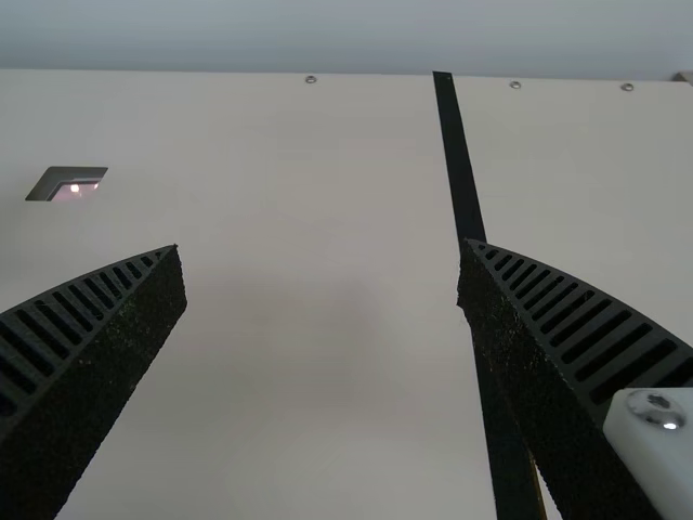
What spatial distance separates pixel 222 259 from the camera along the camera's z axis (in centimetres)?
35.8

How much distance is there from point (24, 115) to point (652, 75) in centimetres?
80.8

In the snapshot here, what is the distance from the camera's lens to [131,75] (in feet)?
1.798

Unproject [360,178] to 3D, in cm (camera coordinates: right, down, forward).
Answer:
(1.3, -8.1, 42.2)

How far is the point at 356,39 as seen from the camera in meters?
0.564

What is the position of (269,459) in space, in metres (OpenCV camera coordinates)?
(-0.048, 0.123, 0.260)

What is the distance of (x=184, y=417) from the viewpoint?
276mm

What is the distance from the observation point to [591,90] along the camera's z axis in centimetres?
52.6

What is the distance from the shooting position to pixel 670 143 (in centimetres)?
46.1

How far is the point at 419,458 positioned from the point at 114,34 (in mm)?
637

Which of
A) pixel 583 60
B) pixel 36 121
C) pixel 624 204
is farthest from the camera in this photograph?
pixel 583 60

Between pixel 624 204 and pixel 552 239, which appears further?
pixel 624 204

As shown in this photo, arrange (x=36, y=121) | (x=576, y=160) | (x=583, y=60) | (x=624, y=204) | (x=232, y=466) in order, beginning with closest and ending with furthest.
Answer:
(x=232, y=466) < (x=624, y=204) < (x=576, y=160) < (x=36, y=121) < (x=583, y=60)

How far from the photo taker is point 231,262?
0.356 m

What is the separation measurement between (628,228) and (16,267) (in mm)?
535

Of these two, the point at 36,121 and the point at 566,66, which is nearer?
the point at 36,121

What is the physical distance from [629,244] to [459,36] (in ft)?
1.152

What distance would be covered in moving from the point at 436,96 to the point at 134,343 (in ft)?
1.629

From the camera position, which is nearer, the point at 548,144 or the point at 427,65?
the point at 548,144

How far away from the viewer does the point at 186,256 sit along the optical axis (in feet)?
1.182

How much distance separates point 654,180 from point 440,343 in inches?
11.90

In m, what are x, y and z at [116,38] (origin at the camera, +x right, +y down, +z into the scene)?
(-0.314, -0.300, 0.571)

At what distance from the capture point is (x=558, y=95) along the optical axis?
0.517 meters
